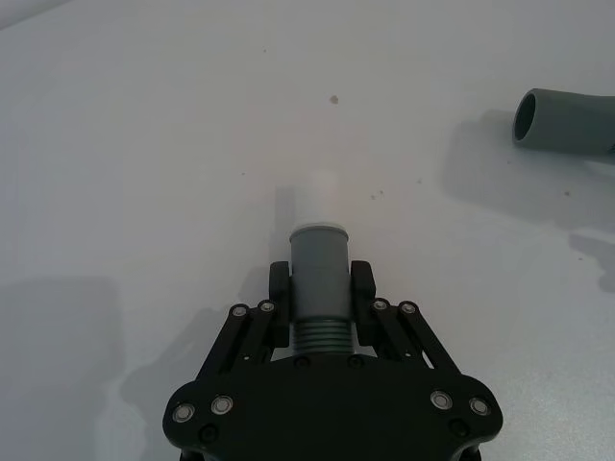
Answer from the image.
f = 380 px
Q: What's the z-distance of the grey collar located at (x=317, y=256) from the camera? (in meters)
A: approx. 0.160 meters
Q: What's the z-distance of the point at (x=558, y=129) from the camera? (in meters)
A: approx. 0.186 meters
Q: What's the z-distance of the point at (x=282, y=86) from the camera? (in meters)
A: approx. 0.220 meters
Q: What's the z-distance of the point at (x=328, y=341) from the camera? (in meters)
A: approx. 0.147 meters
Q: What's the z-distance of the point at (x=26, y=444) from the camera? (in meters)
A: approx. 0.141 meters
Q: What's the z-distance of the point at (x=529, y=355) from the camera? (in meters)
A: approx. 0.170 meters
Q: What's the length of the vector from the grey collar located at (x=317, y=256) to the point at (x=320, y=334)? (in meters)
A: approx. 0.032 meters
